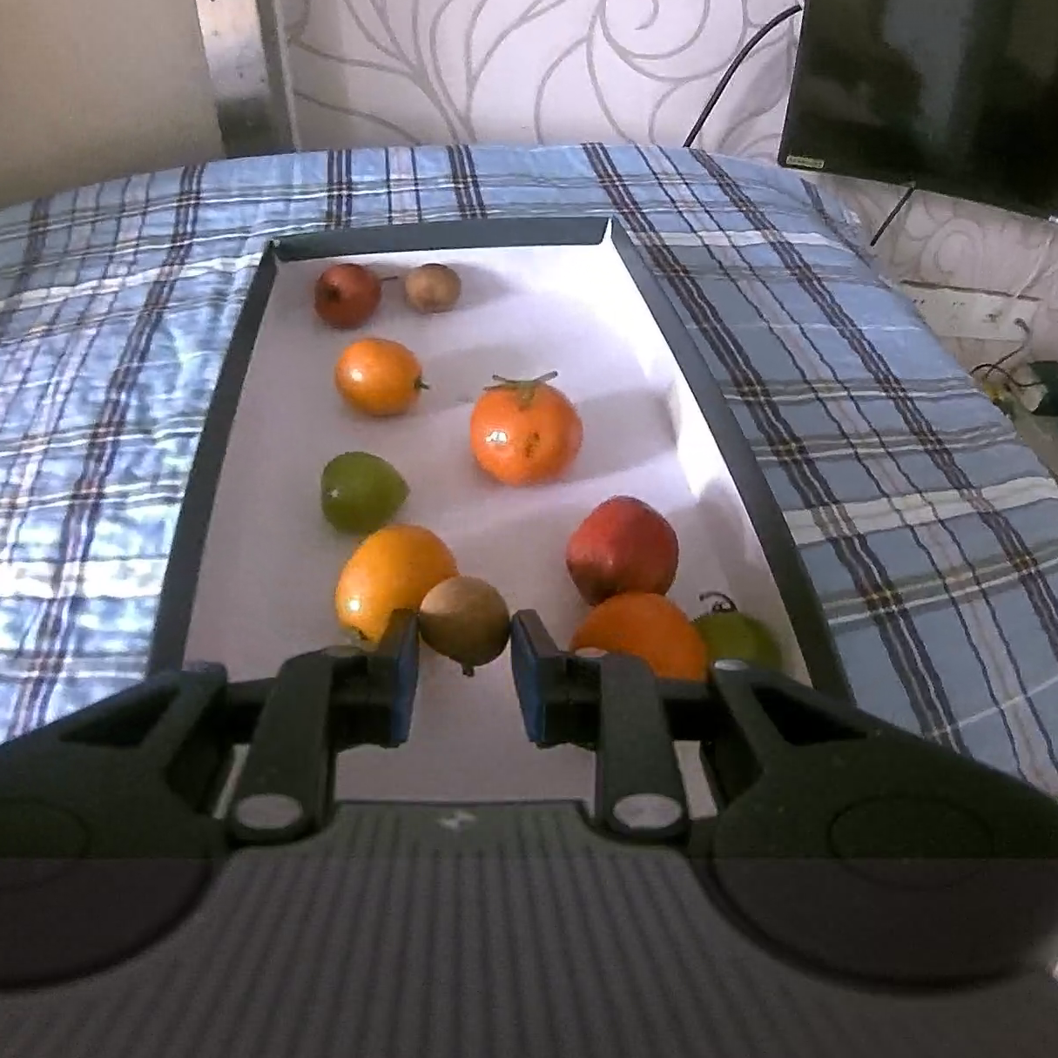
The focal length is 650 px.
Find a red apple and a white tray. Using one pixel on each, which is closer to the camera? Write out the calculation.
Red apple: at (621, 547), depth ≈ 18.0 cm
White tray: at (534, 311), depth ≈ 30.5 cm
Depths: 18.0 < 30.5
Answer: red apple
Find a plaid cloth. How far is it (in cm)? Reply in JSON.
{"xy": [25, 374], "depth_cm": 30.7}
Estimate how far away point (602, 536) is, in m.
0.183
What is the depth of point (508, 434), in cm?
21.8
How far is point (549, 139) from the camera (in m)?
0.573
